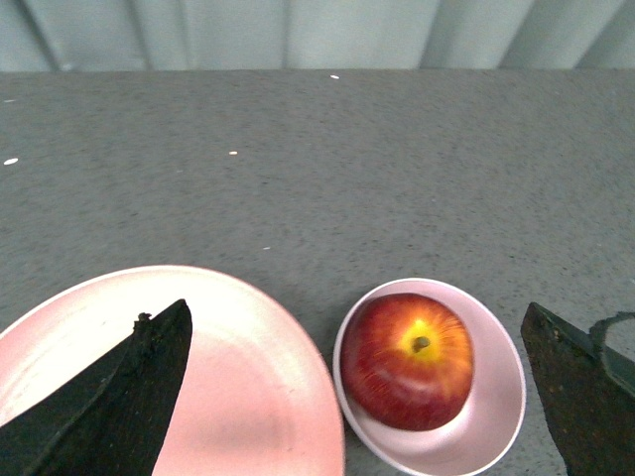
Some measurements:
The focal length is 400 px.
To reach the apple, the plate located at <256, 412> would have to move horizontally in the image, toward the right.
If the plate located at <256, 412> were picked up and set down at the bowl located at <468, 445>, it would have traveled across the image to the right.
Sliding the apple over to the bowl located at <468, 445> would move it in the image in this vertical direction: down.
